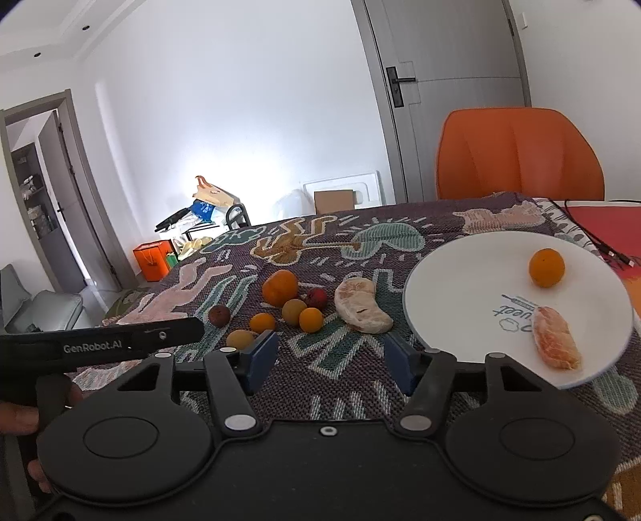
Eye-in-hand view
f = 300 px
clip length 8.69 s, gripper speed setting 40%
Taking the surface at (464, 42) as the reference, how far behind it is the surface at (319, 45) in depth? Use centimetres. Answer in a sentence.
Answer: Along the optical axis, the surface at (319, 45) lies beyond the surface at (464, 42) by 19.7 cm.
How far is the surface at (370, 67) from where the picture was taken? Use centimetres. Answer in a sentence.
Answer: The camera is separated from the surface at (370, 67) by 134.5 cm.
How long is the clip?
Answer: 8.69 s
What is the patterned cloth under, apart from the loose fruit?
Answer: the white plate
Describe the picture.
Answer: A gripper view of a table with a patterned cloth, assorted small fruit, peeled citrus segments and a white plate, with an orange chair and doors behind.
farther from camera: the white round plate at pixel (461, 277) or the peeled pomelo segment at pixel (557, 344)? Answer in a sentence.
Answer: Comparing the white round plate at pixel (461, 277) with the peeled pomelo segment at pixel (557, 344), the object at greater depth is the white round plate.
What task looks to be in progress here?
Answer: Likely moving fruit between the table and the plate with the gripper.
Depth of the small orange citrus at pixel (546, 267) from the viewer? Use centimetres. Answer in a sentence.
Answer: Measured from the camera, the small orange citrus at pixel (546, 267) is 22.6 cm away.
